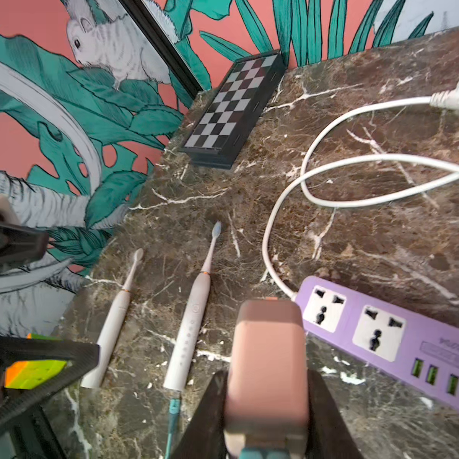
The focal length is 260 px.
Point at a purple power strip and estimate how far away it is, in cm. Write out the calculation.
Pixel: (417, 348)
Opposite edges: (389, 374), (415, 313)
Span in the image = √((415 − 389)² + (374 − 313)²) = 66 px
Actual span ≈ 4.9 cm
Distance = focal length × actual span ÷ span in the image = 260 × 4.9 ÷ 66 = 19.3 cm
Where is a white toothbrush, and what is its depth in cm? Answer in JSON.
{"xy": [180, 360], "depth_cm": 30.5}
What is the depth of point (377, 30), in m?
0.44
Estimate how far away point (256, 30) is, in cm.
52.4
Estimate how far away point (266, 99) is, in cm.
50.2
